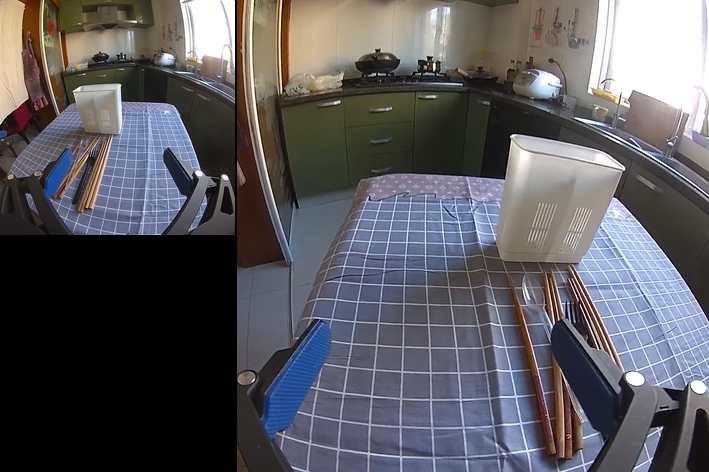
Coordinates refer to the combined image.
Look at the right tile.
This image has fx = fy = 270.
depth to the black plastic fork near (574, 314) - 11.8 inches.
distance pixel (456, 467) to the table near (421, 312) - 6.6 inches.
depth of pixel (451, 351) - 9.5 inches.
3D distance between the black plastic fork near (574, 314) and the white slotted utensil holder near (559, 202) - 5.4 inches.
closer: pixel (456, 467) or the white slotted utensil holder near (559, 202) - Pixel (456, 467).
